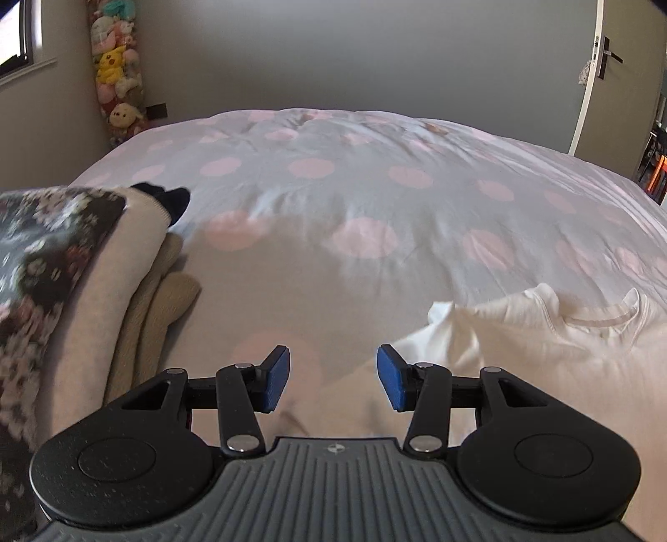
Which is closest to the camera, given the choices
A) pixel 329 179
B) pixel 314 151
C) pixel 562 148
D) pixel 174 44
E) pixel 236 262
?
pixel 236 262

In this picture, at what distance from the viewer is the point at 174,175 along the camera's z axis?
1.476 feet

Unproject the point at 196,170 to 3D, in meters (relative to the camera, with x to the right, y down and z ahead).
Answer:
(-0.228, -0.180, 0.458)

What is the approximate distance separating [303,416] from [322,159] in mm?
411

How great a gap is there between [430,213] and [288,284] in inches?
8.47

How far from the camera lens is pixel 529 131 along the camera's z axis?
4.155ft

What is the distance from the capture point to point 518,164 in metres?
0.562

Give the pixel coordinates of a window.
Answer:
(16, 33)

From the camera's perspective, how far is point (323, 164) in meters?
0.470

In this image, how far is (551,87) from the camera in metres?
1.072

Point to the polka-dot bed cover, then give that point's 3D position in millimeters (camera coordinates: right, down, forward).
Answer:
(334, 188), at (-1, -124, 414)

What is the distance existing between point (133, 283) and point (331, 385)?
0.165m

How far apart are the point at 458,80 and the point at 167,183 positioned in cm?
139.8

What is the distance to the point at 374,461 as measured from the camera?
56mm

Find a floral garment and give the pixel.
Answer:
(46, 258)

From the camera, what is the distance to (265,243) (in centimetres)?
32.3

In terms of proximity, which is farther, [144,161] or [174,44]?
[174,44]

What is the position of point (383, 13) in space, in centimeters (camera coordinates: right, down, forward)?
(22.3, -121.2, 102.1)

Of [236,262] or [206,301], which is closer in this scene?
[206,301]

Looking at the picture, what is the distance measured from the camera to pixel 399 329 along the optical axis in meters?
0.252

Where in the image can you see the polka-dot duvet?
(375, 188)
